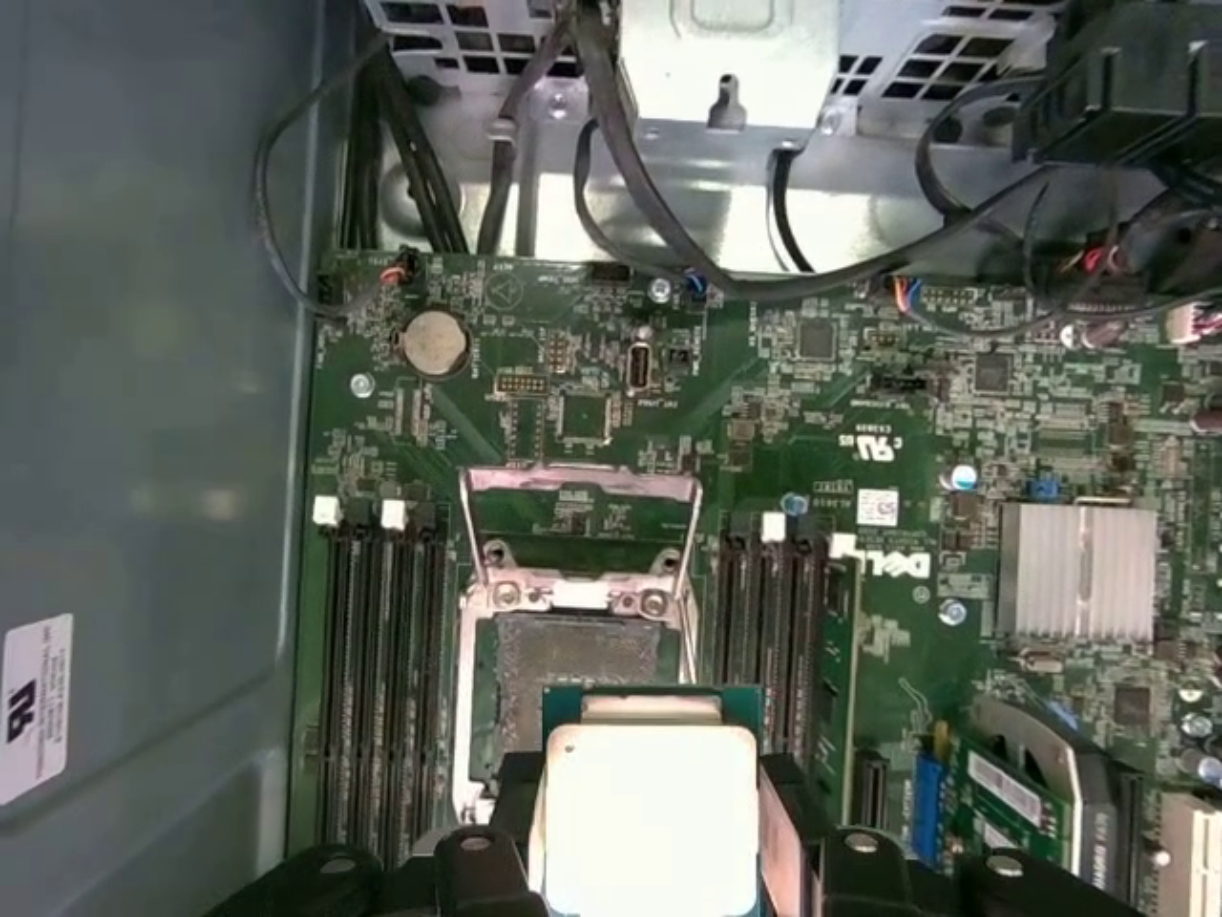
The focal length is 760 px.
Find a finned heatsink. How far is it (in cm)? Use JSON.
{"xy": [1081, 570], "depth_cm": 23.3}
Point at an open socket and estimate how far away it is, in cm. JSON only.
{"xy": [573, 640], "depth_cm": 24.1}
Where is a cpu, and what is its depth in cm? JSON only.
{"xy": [650, 812], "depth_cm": 14.9}
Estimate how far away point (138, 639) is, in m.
0.161
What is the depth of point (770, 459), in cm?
24.5
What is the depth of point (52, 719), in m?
0.136
